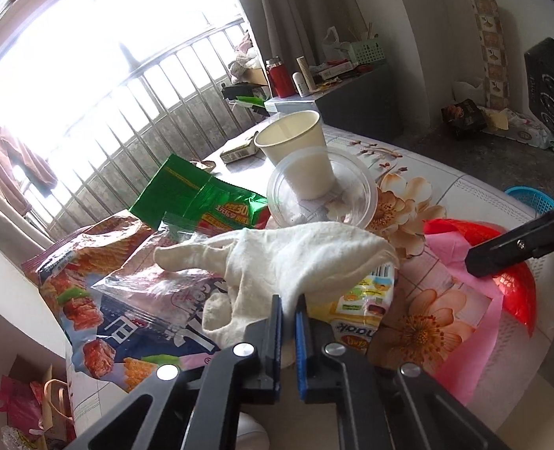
[request] Would point column 432, row 139 be more than 2000 millimetres from the camera in this shot?
[reply] No.
[request] distance point column 241, row 258 and point column 432, row 139
(Unit: mm) Roughly is fine. Answer in a sentence.
[reply] The distance separating point column 241, row 258 and point column 432, row 139 is roughly 1266 millimetres.
[request] What distance separates point column 295, row 272 from the camera? (Unit: mm) Roughly is fine. Answer in a sentence.
[reply] Measured from the camera, point column 295, row 272 is 120 millimetres away.
[request] From the viewpoint of this shot, is point column 180, row 128 under 3300 millimetres away?
[reply] Yes.
[request] How far into the scene is point column 119, row 250, counting from the camera? (Unit: mm) Roughly is fine. Answer in a sentence.
[reply] In this image, the depth of point column 119, row 250 is roughly 181 millimetres.
[request] If I'm looking through this camera, how far away is point column 291, row 181? (Unit: mm) Roughly is fine. Answer in a sentence.
[reply] Point column 291, row 181 sits 249 millimetres from the camera.
